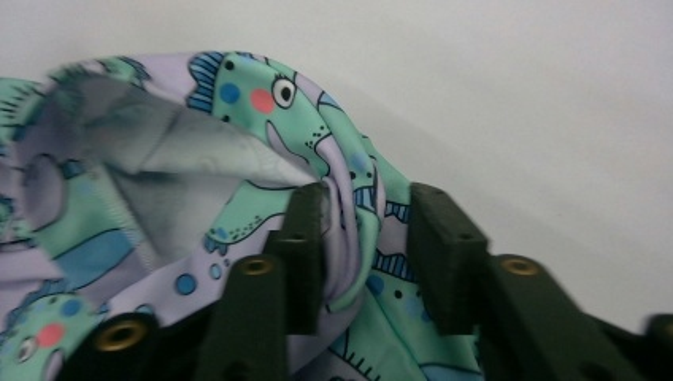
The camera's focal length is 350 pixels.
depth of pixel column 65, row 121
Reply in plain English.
Seen from the camera, pixel column 65, row 121 lies at a depth of 0.147 metres.
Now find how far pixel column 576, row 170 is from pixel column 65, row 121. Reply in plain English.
The actual distance between pixel column 65, row 121 and pixel column 576, row 170 is close to 0.220 metres.
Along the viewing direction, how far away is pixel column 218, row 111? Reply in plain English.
From where the picture was taken, pixel column 218, row 111 is about 0.133 metres away.
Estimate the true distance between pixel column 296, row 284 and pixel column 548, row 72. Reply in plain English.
The estimated distance from pixel column 548, row 72 to pixel column 296, row 284 is 0.165 metres.
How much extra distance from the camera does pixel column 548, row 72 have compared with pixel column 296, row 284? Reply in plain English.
The range offset of pixel column 548, row 72 beyond pixel column 296, row 284 is 0.090 metres.
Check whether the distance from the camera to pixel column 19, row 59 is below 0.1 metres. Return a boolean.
False
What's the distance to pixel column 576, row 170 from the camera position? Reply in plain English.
The camera sees pixel column 576, row 170 at a depth of 0.146 metres.
